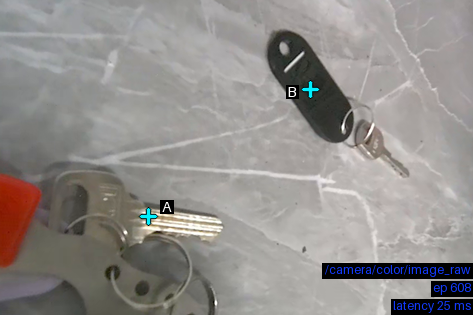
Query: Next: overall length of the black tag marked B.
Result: 4.9 cm
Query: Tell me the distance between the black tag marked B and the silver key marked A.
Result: 8.0 cm
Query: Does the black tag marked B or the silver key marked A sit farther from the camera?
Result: The black tag
